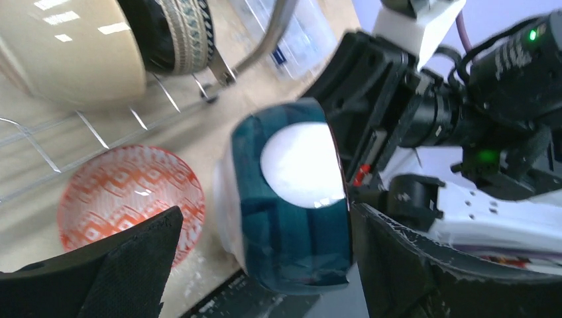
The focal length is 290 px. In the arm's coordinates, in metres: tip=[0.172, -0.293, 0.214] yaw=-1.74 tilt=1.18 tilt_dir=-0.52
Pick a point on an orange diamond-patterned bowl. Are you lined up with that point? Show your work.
Orange diamond-patterned bowl: at (137, 180)
Going straight down, the gripper lands at: (153, 217)
Error right in the image ≈ -0.022 m
Error up in the image ≈ 0.036 m
Image right, in the arm's axes = (cos(yaw), sin(yaw)) = (cos(-1.74), sin(-1.74)) = (-0.168, -0.986)
Image up, in the arm's axes = (-sin(yaw), cos(yaw)) = (0.986, -0.168)
Move = error right * image right + error up * image up = -0.022 * (-0.168, -0.986) + 0.036 * (0.986, -0.168) = (0.039, 0.016) m
Target = tip + move = (0.172, -0.293) + (0.039, 0.016) = (0.211, -0.277) m
Length of the move = sqrt(0.039^2 + 0.016^2) = 0.042 m
Lined up (within 0.02 m)? 0.042 >= 0.02, so no
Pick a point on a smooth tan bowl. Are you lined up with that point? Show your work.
Smooth tan bowl: at (71, 61)
Going straight down, the gripper lands at: (153, 217)
Error right in the image ≈ -0.091 m
Error up in the image ≈ 0.088 m
Image right, in the arm's axes = (cos(yaw), sin(yaw)) = (cos(-1.74), sin(-1.74)) = (-0.168, -0.986)
Image up, in the arm's axes = (-sin(yaw), cos(yaw)) = (0.986, -0.168)
Move = error right * image right + error up * image up = -0.091 * (-0.168, -0.986) + 0.088 * (0.986, -0.168) = (0.102, 0.075) m
Target = tip + move = (0.172, -0.293) + (0.102, 0.075) = (0.274, -0.218) m
Length of the move = sqrt(0.102^2 + 0.075^2) = 0.127 m
Lined up (within 0.02 m)? 0.127 >= 0.02, so no
